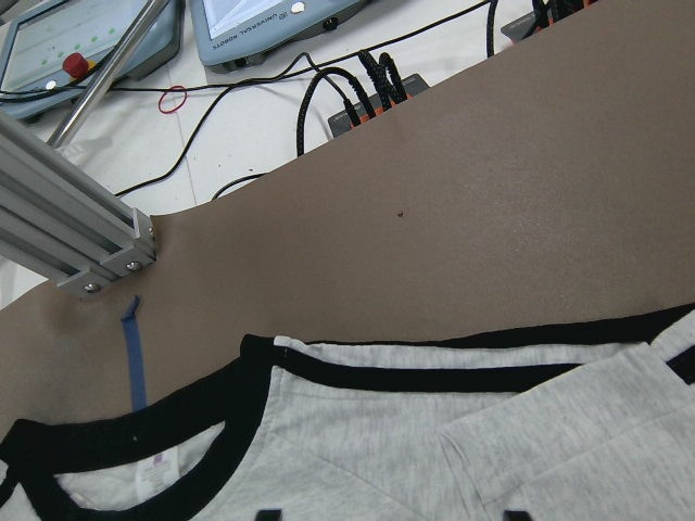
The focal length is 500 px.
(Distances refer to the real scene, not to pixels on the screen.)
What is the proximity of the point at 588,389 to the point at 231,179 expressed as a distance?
1.268 feet

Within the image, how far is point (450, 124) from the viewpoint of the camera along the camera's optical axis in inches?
12.30

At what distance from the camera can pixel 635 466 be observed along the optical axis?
19.9 cm

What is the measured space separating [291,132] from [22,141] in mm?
281

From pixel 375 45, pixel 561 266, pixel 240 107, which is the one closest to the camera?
pixel 561 266

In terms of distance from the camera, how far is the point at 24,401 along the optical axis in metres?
0.323

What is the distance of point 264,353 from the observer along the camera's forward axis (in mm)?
270

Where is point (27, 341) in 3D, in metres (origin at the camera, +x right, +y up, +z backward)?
(-0.221, -0.057, -0.345)

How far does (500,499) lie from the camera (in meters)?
0.212

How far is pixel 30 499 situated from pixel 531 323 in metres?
0.294

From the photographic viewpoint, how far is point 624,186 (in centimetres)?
25.9

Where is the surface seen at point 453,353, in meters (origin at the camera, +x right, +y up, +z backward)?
(0.051, -0.046, -0.244)

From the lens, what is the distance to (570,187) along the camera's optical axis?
0.268 metres

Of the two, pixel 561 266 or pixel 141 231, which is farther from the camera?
pixel 141 231

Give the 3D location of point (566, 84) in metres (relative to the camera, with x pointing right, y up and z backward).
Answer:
(0.129, 0.104, -0.299)

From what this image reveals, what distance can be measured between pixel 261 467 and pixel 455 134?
0.219 meters

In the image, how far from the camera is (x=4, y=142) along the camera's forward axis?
0.239 meters

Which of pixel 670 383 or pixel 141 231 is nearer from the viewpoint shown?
pixel 670 383

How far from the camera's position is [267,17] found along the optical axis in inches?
21.74

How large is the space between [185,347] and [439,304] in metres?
0.154

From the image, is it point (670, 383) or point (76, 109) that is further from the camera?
point (76, 109)

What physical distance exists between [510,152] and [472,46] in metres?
0.226

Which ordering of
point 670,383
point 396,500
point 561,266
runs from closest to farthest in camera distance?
1. point 670,383
2. point 396,500
3. point 561,266
